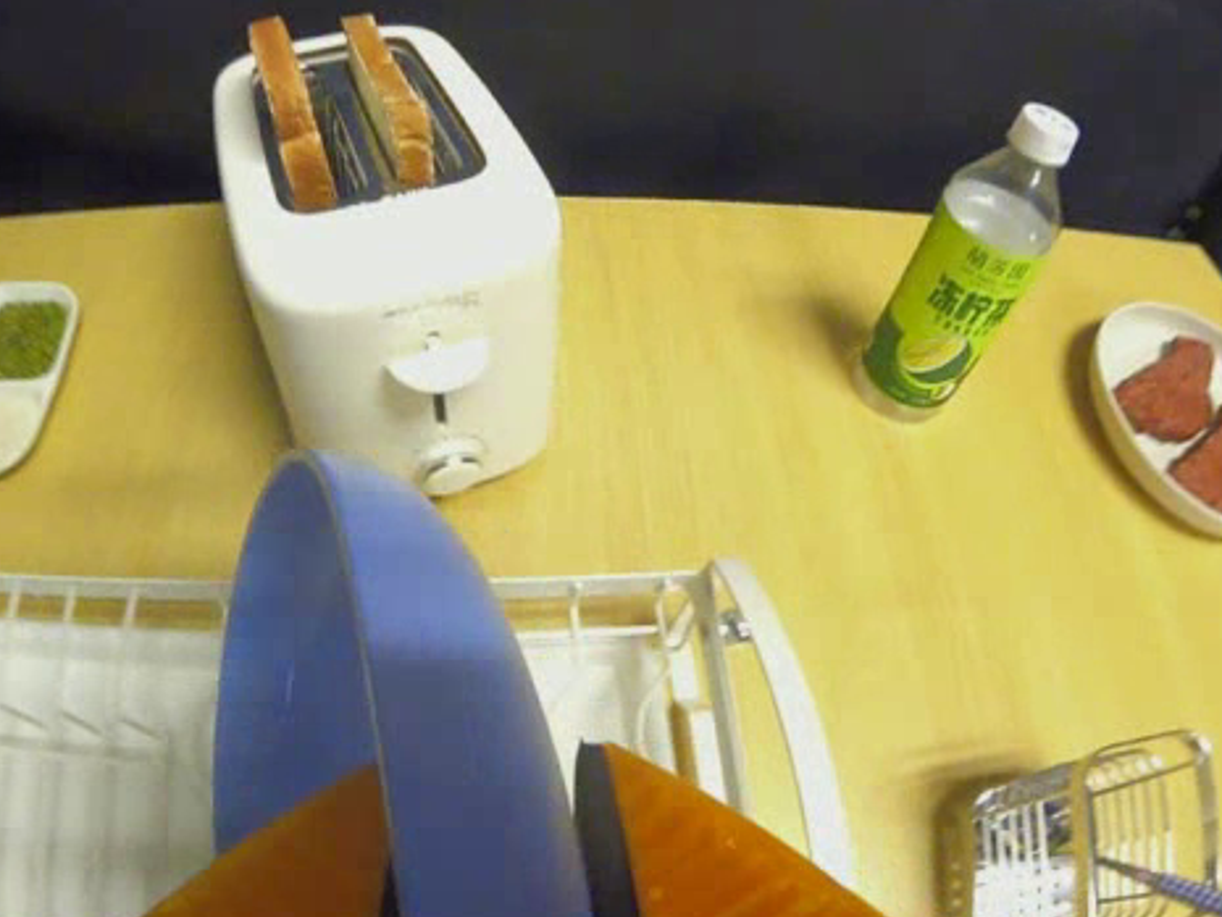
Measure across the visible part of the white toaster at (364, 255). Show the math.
True span ≈ 12.1 cm
Endpoints: (242, 280), (561, 216)
Apparent span = √((561 − 242)² + (280 − 216)²) = 325 px
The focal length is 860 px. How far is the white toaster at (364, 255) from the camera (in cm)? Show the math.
Depth = focal length × true span ÷ apparent span = 860 × 12.1 ÷ 325 = 32.0 cm
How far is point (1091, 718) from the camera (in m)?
0.347
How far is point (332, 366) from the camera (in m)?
0.316
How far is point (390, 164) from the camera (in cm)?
33.4
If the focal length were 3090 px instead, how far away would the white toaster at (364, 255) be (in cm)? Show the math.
Depth = focal length × true span ÷ apparent span = 3090 × 12.1 ÷ 325 = 115.0 cm
